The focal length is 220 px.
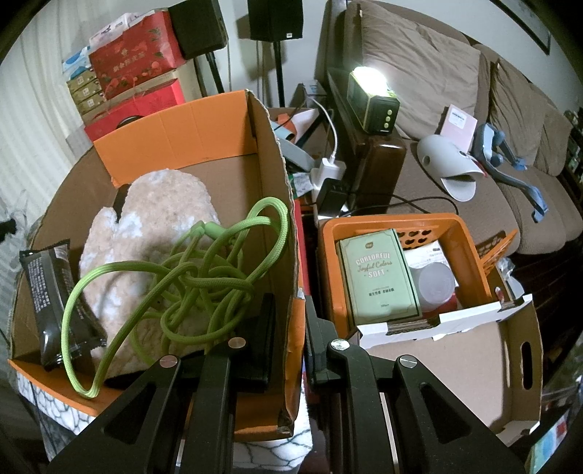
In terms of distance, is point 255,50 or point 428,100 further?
point 255,50

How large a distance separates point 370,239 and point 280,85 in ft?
2.605

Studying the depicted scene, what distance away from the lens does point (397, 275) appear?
0.240m

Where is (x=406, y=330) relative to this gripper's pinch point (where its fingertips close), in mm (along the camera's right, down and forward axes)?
(103, 39, 34)

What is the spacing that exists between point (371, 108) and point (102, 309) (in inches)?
17.25

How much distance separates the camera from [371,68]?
0.329m

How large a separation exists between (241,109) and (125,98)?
0.551 meters

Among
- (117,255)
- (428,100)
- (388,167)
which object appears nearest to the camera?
(117,255)

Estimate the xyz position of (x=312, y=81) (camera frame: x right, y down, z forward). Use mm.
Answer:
(114, -682, 773)

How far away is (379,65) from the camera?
0.490 metres

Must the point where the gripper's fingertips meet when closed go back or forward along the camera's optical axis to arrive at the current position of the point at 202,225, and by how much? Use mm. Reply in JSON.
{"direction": "forward", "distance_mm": 44}

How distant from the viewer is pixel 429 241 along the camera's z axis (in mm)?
320

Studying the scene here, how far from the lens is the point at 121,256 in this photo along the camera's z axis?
15.3 cm

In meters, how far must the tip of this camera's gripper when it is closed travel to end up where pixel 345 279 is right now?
0.149

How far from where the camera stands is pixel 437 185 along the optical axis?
490 millimetres

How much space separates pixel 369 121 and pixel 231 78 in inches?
31.35

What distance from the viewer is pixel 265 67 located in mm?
760

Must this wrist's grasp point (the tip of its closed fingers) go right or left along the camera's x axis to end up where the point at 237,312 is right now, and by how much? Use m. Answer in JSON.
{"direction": "left", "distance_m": 0.027}

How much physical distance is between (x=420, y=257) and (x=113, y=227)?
16.05 inches

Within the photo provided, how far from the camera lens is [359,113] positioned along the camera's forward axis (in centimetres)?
36.1

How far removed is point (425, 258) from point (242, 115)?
13.17 inches

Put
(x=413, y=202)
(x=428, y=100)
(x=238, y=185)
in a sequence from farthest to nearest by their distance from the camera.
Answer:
(x=428, y=100), (x=413, y=202), (x=238, y=185)

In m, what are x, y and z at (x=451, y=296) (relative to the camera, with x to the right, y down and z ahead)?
(0.197, 0.065, 0.209)

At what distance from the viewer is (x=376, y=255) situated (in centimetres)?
26.2

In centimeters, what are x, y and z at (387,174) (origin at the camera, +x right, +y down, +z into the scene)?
(18.2, -12.3, 36.2)

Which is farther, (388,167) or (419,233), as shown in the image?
(388,167)

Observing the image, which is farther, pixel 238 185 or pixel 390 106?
pixel 390 106
